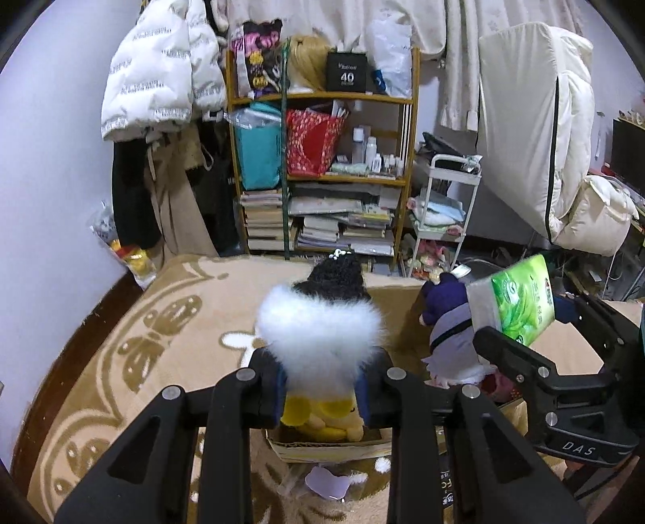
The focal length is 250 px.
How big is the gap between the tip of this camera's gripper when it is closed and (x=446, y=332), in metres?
0.12

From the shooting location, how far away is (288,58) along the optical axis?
26.01 inches

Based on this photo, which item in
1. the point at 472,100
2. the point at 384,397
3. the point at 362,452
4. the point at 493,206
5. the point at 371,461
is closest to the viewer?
the point at 384,397

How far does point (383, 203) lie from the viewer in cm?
100.8

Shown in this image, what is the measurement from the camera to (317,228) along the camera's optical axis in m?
1.04

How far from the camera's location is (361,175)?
0.90m

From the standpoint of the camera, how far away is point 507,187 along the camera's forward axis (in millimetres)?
642

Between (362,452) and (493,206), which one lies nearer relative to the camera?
(362,452)

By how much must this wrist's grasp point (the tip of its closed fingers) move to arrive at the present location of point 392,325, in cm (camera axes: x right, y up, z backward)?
(8.3, -3.6, -13.7)

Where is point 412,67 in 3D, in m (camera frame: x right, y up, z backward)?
(0.328, 0.690, -0.628)

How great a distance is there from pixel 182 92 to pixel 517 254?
1787 mm

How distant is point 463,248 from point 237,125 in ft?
4.22

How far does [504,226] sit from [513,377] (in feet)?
4.86

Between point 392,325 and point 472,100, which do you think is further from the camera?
point 472,100

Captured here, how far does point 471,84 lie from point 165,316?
1.21 meters

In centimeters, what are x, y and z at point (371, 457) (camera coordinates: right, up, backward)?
(5.1, -18.9, -18.4)

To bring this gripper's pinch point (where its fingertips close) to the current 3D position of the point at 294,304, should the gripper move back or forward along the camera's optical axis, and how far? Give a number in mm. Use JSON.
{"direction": "back", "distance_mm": 46}

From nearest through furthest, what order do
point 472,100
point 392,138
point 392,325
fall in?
point 392,325
point 472,100
point 392,138

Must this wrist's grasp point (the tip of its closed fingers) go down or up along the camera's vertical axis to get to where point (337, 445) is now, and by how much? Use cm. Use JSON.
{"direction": "down", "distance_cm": 7.6}

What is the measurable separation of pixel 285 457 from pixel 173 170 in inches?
38.16

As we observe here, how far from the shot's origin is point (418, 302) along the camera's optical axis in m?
0.25

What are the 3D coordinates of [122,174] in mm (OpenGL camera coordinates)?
(-705, 317, -641)

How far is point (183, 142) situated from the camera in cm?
77.5

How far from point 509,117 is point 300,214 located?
0.89 meters

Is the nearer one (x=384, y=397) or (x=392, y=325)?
(x=384, y=397)

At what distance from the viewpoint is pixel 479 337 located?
110 millimetres

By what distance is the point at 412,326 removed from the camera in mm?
272
